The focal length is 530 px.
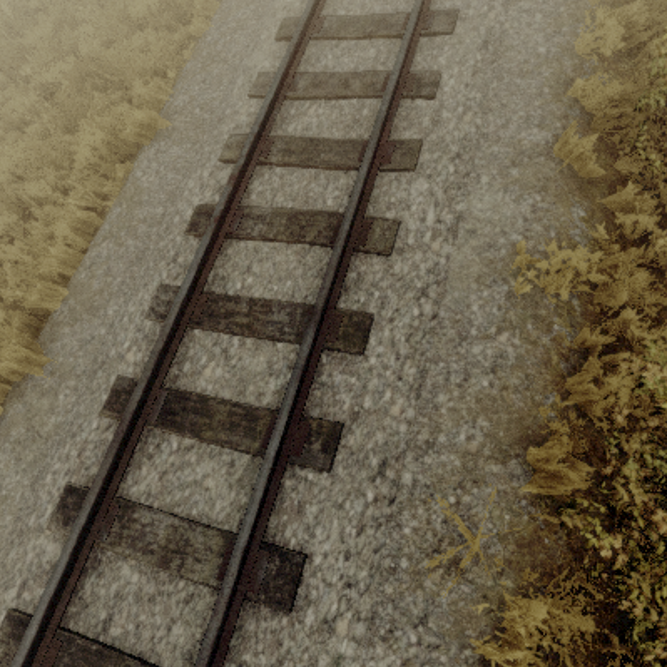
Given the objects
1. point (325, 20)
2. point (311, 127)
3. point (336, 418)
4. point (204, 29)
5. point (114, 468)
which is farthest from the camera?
point (204, 29)

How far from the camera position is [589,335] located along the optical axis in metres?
4.56

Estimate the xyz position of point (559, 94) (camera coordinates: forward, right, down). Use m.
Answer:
(5.46, 2.53, -2.68)

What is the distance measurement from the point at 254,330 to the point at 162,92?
467 centimetres

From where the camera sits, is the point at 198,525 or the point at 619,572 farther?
the point at 198,525

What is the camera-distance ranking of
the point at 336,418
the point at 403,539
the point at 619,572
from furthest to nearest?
the point at 336,418, the point at 403,539, the point at 619,572

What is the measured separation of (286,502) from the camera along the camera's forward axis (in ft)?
15.6

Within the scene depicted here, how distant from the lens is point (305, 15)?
6770 mm

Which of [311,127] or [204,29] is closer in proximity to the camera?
[311,127]

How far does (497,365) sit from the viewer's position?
4.66m

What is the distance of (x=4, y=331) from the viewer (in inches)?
278

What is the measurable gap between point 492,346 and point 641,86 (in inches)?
141

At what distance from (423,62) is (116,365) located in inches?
191

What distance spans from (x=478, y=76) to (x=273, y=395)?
4244 millimetres

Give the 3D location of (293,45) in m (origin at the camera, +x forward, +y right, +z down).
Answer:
(6.61, -0.50, -3.69)

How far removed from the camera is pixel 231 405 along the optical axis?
523cm

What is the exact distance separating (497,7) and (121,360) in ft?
19.8

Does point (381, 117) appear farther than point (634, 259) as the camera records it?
Yes

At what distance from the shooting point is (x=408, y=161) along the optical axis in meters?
5.54

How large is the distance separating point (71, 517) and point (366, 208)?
3.98 metres

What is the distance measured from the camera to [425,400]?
15.7ft

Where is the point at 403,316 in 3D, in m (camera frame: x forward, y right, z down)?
(5.01, 0.68, -0.17)

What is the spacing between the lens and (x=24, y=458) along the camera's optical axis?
6112 mm
